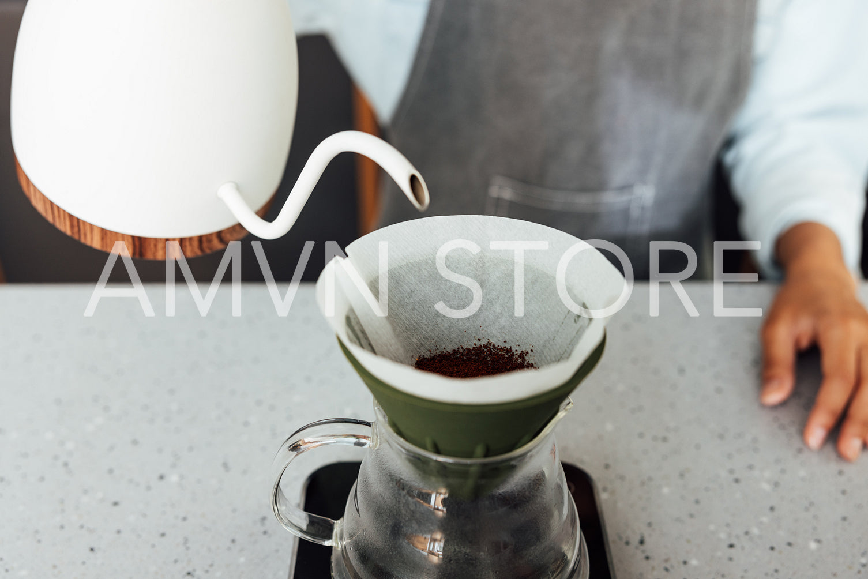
(1) I need to know which is nearer the camera, the shirt cuff or the kettle spout.
Solution: The kettle spout
(2) depth from camera for the glass carafe rim
No need to be exact. Don't use digits.
Solution: Thirty-seven centimetres
(3) Now find how far the kettle spout located at (314, 175) is from the wooden band on kettle located at (131, 241). No need to be exact. Don't use digits.
Solution: Nine centimetres
(4) If I drew a straight line from the spot at pixel (431, 95) to the paper coffee filter located at (484, 324), how long would it be? No need to be exact. Don't use digits.
Solution: Forty-nine centimetres
(5) The wooden band on kettle is how far from the camera? No need to be exact. Don't use digits.
Solution: Forty centimetres
(6) In three-dimensional space, how far apart are the shirt cuff located at (803, 209) and the spot at pixel (650, 126)? No need to be exact. Don't use digits.
Solution: Sixteen centimetres
(7) the spot at pixel (650, 126) vs the paper coffee filter, which is further away
Solution: The spot at pixel (650, 126)
(8) depth check: the spot at pixel (431, 95) vs the spot at pixel (149, 132), which is farther
Solution: The spot at pixel (431, 95)
